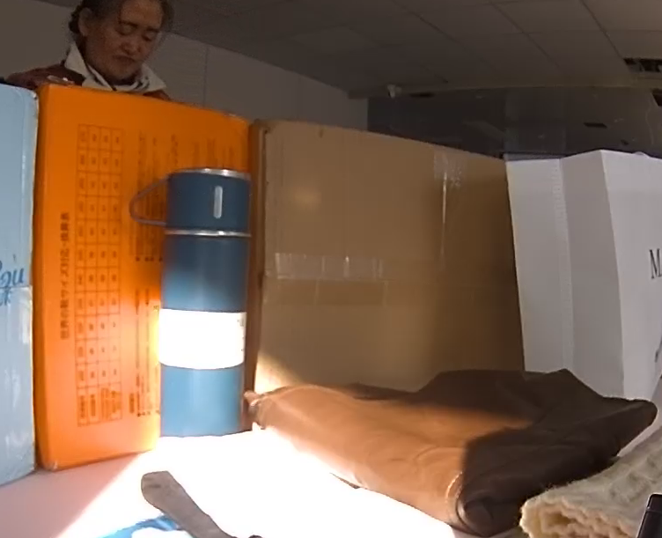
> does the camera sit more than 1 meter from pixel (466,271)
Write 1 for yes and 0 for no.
0
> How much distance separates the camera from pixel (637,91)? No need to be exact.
5.0 meters
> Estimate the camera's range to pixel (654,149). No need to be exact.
5.6 meters
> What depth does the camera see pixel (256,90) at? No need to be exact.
5.2 meters
